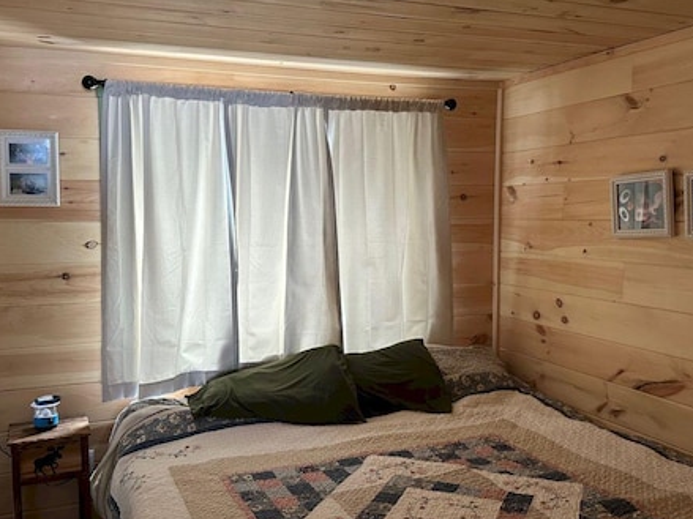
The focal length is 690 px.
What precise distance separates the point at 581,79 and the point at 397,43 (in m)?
0.85

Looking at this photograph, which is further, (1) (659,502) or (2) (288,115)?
(2) (288,115)

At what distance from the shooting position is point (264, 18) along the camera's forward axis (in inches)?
88.6

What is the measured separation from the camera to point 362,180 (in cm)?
324

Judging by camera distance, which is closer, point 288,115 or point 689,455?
point 689,455

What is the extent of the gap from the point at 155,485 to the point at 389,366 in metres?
1.15

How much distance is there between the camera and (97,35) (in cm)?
250

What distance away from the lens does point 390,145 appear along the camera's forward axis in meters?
3.27

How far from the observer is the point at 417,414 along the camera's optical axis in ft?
9.29

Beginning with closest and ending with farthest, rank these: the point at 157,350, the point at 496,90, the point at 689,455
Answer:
the point at 689,455 < the point at 157,350 < the point at 496,90

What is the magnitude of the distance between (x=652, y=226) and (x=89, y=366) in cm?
230

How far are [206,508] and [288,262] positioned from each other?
52.1 inches

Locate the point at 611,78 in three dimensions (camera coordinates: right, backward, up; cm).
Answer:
(106, -275, 73)

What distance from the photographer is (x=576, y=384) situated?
2.98 metres

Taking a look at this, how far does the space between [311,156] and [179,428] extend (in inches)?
51.5

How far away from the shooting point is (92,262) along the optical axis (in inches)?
113

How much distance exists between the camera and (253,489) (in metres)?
2.13

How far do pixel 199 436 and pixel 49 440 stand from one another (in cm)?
57

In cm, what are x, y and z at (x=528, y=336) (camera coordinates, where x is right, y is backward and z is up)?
(87, -331, -37)

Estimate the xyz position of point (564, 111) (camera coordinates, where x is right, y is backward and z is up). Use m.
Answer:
(0.96, -3.03, 0.65)

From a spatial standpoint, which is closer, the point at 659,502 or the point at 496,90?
the point at 659,502

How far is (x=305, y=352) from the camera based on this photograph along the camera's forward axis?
3019mm

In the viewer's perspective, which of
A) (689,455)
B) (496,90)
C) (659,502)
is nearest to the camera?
(659,502)
